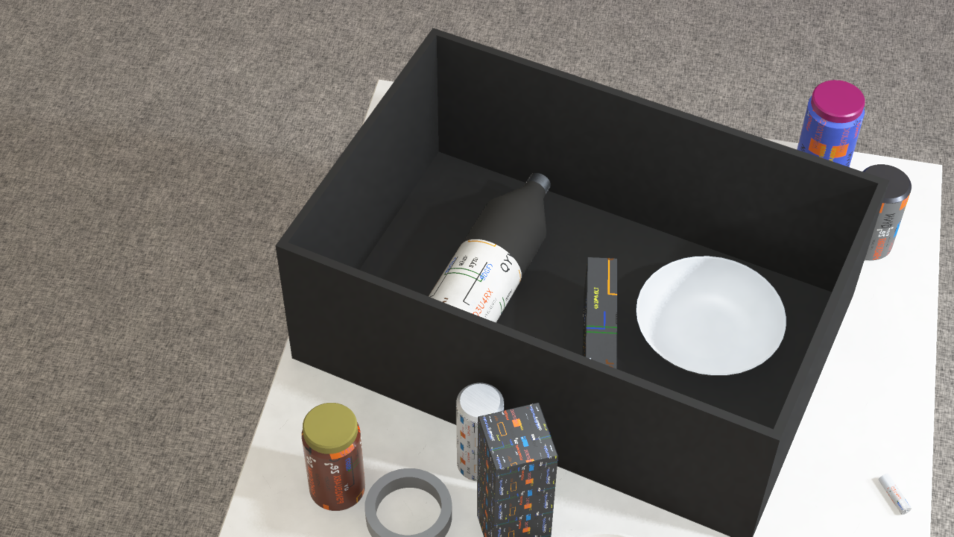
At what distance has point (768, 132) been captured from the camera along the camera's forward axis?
312.9 centimetres

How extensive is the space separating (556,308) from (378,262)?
24.0 cm

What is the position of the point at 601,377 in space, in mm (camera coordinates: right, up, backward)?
(134, -116, -1698)

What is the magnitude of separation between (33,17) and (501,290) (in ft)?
5.793

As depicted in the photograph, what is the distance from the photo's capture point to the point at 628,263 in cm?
206.2

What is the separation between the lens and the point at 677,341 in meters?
1.979

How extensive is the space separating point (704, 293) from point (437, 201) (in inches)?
14.96

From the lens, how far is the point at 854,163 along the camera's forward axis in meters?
2.179

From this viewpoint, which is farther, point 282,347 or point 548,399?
point 282,347

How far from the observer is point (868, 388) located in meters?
1.946

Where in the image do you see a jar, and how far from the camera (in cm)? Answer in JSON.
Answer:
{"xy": [832, 121], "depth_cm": 203.7}

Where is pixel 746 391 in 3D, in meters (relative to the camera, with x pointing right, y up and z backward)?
(0.329, -0.150, -1.938)

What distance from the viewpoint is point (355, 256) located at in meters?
2.021

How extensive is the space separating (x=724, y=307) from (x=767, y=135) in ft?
3.880

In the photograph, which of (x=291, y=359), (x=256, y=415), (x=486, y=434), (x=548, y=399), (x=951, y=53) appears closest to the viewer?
(x=486, y=434)

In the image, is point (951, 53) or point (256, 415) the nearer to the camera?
point (256, 415)

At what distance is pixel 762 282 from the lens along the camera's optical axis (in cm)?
199.2

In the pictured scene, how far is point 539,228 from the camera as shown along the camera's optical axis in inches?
79.29
